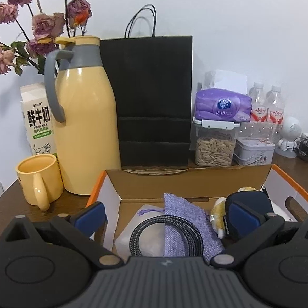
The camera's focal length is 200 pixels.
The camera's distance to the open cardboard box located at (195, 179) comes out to 347 millimetres.
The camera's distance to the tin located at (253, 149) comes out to 471 millimetres.
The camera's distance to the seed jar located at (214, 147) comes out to 472 millimetres.
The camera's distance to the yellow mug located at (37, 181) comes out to 306 millimetres.
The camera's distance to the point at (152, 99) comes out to 458 millimetres.
